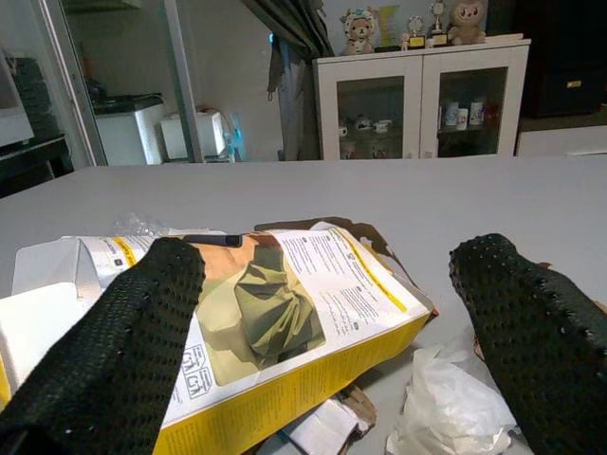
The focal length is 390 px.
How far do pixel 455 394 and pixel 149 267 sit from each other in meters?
0.15

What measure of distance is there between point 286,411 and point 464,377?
0.269 feet

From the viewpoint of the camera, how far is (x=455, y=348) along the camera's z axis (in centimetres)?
18.7

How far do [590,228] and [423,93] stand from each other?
1.01 m

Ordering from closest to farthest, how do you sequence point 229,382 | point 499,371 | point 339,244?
point 499,371 < point 229,382 < point 339,244

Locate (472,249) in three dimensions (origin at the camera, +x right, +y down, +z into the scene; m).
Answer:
(0.041, 0.006, 0.091)

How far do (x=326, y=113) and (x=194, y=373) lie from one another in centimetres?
121.3

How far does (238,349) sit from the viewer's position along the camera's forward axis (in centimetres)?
15.7

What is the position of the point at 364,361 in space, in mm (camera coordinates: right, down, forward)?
(31, 69, 191)

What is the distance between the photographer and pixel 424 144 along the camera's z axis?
131.8 cm

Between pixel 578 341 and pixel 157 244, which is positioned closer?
pixel 578 341

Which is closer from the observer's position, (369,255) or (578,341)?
(578,341)

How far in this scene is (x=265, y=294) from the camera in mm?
171

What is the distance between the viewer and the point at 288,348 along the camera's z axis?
0.17 metres

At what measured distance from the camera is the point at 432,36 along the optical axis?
1.42 m

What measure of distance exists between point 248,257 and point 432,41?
1503mm

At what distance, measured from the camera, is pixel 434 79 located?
1.23 m

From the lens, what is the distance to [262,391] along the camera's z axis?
0.16 m

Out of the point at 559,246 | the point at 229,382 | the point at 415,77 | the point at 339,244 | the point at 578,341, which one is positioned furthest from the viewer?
the point at 415,77

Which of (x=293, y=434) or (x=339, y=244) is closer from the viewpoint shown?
(x=293, y=434)

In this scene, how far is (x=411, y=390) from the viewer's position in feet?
0.59

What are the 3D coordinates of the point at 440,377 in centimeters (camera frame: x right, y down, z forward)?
(6.3, 7.1, 17.5)

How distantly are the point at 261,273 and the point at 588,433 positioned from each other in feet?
0.44
